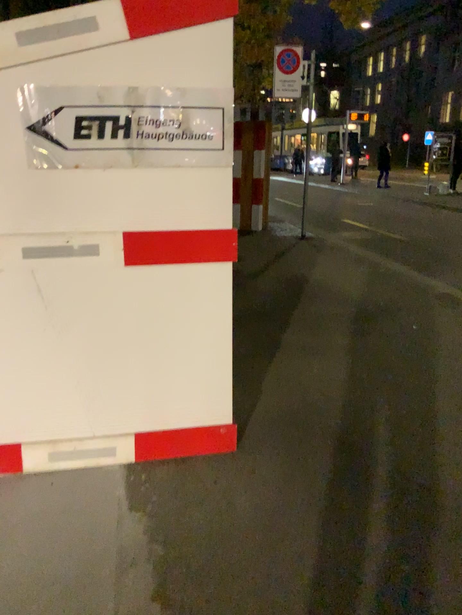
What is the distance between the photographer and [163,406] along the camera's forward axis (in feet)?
7.94

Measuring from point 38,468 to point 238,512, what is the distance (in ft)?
3.10

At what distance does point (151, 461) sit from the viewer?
241 cm

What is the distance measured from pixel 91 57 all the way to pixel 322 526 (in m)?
2.03

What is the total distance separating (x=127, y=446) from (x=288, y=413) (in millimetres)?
963

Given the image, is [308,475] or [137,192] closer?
[137,192]

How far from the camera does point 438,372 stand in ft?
11.5

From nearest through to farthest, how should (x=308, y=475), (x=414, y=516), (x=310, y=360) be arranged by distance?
1. (x=414, y=516)
2. (x=308, y=475)
3. (x=310, y=360)

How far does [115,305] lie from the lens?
2.21 metres

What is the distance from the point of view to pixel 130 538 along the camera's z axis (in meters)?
1.94

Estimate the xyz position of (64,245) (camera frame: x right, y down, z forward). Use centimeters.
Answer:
(-68, -23, 210)

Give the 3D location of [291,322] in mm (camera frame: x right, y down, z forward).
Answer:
(528, 183, 4395)

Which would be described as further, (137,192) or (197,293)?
(197,293)

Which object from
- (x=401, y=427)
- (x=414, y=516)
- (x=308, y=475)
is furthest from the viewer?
(x=401, y=427)

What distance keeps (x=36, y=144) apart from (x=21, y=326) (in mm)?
749

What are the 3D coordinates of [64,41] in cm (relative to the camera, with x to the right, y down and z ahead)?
(-61, -97, 189)

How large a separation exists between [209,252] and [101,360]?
68 centimetres

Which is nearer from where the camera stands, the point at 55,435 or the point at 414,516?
the point at 414,516

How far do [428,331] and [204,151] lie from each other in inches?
115

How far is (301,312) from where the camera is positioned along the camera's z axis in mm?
4629

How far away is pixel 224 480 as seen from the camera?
90.0 inches

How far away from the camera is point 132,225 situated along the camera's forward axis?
2146 millimetres

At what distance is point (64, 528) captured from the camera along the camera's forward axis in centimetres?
198
